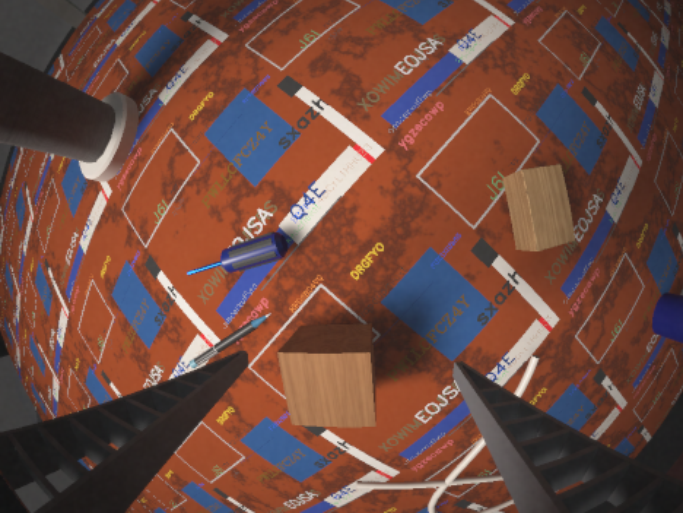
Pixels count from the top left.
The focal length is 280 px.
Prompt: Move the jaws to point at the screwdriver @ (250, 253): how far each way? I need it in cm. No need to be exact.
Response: It needs 7cm left and 5cm up.

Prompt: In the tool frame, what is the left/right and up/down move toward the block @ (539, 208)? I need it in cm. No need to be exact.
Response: I'd say 11cm right and 7cm up.

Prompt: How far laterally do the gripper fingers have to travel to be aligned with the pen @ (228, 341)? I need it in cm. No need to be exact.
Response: Around 9cm left.

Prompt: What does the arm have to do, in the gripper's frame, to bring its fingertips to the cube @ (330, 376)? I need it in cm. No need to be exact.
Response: 1cm left, 1cm down and 2cm forward.

